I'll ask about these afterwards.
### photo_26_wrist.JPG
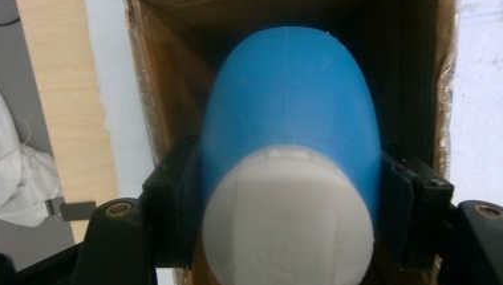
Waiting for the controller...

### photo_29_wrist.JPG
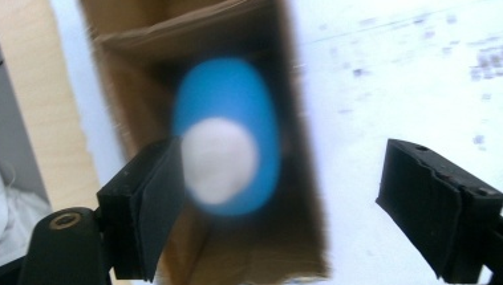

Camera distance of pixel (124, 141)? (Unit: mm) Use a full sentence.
From the viewpoint of this photo, pixel (124, 141) is 152 millimetres away.
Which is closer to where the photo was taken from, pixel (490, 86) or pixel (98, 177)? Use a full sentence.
Out of pixel (490, 86) and pixel (98, 177), closest to the camera is pixel (490, 86).
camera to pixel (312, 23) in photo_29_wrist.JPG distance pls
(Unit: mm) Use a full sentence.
The range from the camera to pixel (312, 23) in photo_29_wrist.JPG is 290 millimetres.
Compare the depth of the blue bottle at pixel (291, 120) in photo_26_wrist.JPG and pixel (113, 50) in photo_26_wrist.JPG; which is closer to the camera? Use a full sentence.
Of the blue bottle at pixel (291, 120) in photo_26_wrist.JPG and pixel (113, 50) in photo_26_wrist.JPG, the one in front from the camera's view is the blue bottle at pixel (291, 120) in photo_26_wrist.JPG.
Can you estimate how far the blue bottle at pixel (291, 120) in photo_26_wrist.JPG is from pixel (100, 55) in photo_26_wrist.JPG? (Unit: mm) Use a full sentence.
Pixel (100, 55) in photo_26_wrist.JPG and the blue bottle at pixel (291, 120) in photo_26_wrist.JPG sit about 267 millimetres from each other.
